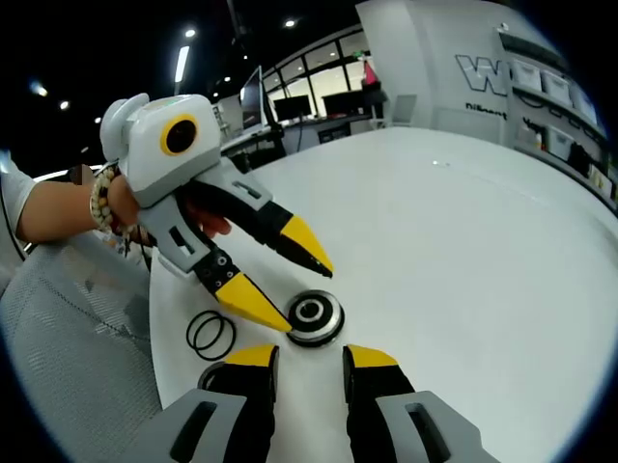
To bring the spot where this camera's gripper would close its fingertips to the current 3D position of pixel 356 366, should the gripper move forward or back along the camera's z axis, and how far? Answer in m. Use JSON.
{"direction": "back", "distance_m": 0.048}

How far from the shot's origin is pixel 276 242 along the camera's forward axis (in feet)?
0.469

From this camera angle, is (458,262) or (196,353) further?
(458,262)

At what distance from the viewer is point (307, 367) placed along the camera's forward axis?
119mm

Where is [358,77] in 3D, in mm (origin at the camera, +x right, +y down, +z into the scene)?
(712, -2514, 2272)

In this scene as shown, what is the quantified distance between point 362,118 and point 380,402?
94.54 inches

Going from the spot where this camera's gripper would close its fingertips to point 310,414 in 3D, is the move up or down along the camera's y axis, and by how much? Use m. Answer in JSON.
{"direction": "down", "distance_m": 0.042}

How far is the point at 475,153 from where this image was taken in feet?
1.375

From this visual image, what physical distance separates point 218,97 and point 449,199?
17.333 feet

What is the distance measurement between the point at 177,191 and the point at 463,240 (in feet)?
0.895

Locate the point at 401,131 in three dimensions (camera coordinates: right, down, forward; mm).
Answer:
(401, -502, 753)

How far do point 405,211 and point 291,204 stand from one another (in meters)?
0.175

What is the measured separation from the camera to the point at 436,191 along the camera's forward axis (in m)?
0.271

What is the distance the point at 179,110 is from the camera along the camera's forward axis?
0.272ft

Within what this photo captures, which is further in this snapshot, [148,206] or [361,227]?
[361,227]

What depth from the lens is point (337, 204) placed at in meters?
0.289

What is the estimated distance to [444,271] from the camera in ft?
0.508

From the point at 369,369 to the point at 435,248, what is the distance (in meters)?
0.156

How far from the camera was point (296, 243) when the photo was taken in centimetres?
13.8

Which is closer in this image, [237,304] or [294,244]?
[237,304]

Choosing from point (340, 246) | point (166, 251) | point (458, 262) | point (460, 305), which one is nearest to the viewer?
point (166, 251)

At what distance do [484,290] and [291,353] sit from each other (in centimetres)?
16.7

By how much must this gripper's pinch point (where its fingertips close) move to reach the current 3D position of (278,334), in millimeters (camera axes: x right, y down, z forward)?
(-29, 8, 19)

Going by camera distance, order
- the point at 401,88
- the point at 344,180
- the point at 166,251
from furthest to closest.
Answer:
1. the point at 401,88
2. the point at 344,180
3. the point at 166,251

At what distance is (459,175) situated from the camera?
1.016 feet

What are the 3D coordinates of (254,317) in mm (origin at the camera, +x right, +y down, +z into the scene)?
(-34, 44, 112)

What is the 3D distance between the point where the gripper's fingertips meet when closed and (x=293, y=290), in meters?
0.059
